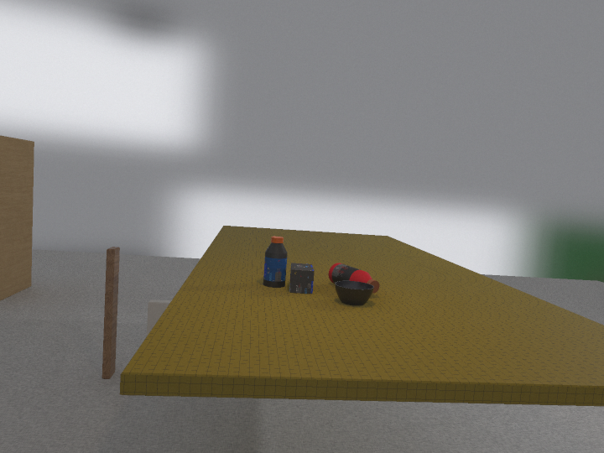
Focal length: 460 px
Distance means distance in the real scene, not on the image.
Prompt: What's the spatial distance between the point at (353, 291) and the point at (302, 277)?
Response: ~142 mm

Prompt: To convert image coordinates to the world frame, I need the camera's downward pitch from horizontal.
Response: ~5 degrees

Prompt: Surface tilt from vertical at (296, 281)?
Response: ~0 degrees

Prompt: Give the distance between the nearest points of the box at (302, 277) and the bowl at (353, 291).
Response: ~59 mm

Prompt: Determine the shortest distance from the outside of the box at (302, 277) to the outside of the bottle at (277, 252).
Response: ~11 mm

